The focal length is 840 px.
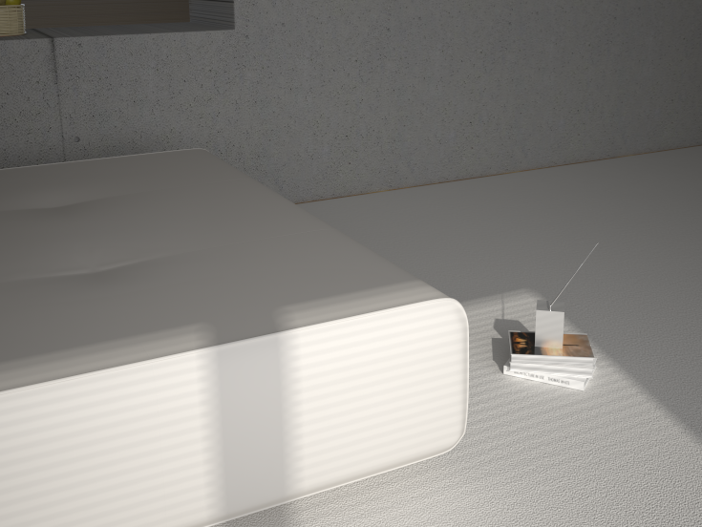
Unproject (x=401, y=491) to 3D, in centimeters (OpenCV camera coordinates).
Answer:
(13, 59, 226)

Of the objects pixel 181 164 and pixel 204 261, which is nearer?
pixel 204 261

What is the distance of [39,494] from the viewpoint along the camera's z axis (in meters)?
1.76

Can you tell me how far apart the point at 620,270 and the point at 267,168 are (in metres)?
2.03

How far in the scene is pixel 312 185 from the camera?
16.2 feet

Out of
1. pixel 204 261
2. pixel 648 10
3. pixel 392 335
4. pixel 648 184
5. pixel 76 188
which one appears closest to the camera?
pixel 392 335

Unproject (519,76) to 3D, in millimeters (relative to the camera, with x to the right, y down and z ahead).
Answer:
(1085, -1203, 5354)

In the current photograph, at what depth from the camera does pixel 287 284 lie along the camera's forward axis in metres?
2.22

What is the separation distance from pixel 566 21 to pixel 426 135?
4.10ft

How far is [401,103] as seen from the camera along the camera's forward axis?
5028 millimetres

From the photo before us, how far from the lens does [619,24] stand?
18.4 ft

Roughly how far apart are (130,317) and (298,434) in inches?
19.1

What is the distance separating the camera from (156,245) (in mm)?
2552

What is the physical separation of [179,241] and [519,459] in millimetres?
1177

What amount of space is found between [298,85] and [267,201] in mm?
1873

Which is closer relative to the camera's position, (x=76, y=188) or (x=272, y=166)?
(x=76, y=188)

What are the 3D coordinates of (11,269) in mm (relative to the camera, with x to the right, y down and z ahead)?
(-947, 16, 2373)

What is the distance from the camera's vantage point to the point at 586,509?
217 centimetres

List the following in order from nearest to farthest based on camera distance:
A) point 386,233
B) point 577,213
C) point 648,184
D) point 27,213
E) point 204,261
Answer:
point 204,261, point 27,213, point 386,233, point 577,213, point 648,184

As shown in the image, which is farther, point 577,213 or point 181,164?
point 577,213

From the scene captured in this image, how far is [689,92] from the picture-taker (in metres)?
6.07

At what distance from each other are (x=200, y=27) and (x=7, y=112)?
3.87 ft

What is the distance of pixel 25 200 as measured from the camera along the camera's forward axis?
3.09m
